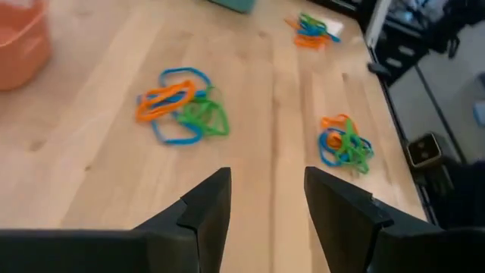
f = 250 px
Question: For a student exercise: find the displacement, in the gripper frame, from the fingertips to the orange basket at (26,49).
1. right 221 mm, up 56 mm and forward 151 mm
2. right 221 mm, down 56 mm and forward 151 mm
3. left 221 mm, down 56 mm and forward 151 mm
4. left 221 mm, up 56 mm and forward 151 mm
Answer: 4. left 221 mm, up 56 mm and forward 151 mm

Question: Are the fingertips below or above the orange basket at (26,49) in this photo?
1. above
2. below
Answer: 2. below

